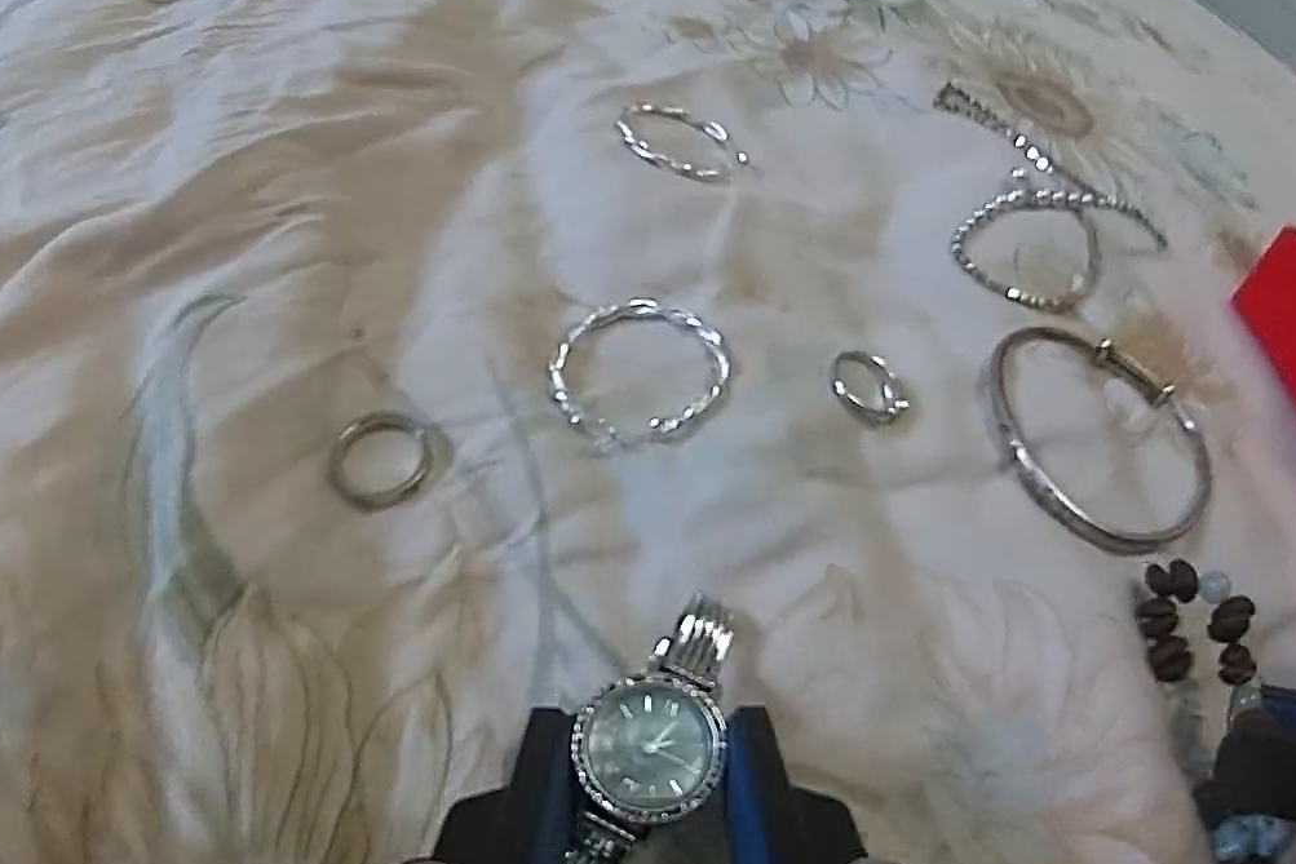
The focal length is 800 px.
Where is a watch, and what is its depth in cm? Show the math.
Position in the image: (650, 735)
Edge pixels: (584, 709), (688, 814)
Size in the image = sqrt((688 - 584)**2 + (814 - 709)**2) = 148 px
Actual size ~ 2.3 cm
Distance = focal length * actual size / size in the image = 800 * 2.3 / 148 = 12.4 cm
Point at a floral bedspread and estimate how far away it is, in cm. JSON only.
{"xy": [18, 642], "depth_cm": 10.0}
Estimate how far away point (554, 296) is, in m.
0.180
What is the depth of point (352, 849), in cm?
11.3
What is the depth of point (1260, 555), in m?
0.171
